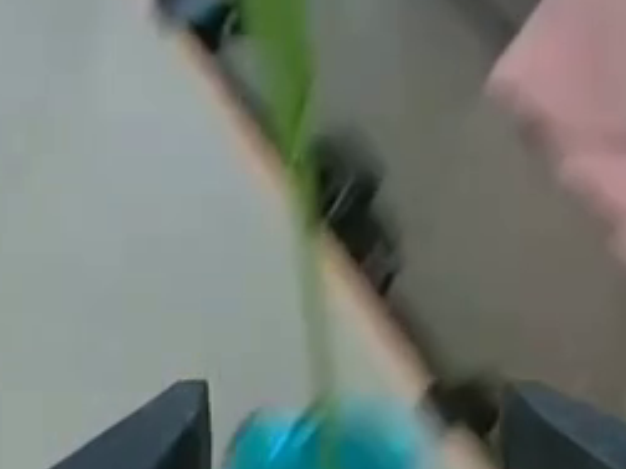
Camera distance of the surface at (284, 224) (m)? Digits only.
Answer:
0.505
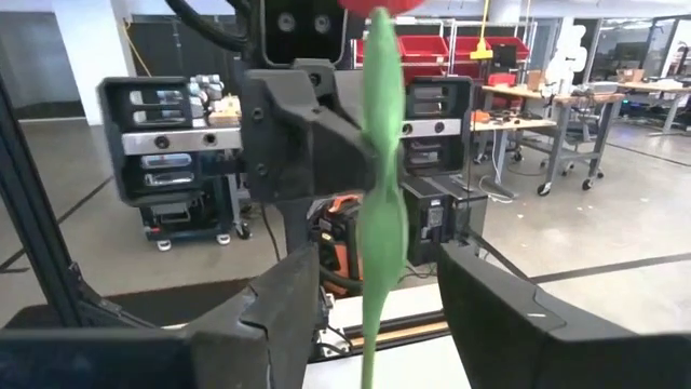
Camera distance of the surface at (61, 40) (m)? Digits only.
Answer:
4.375
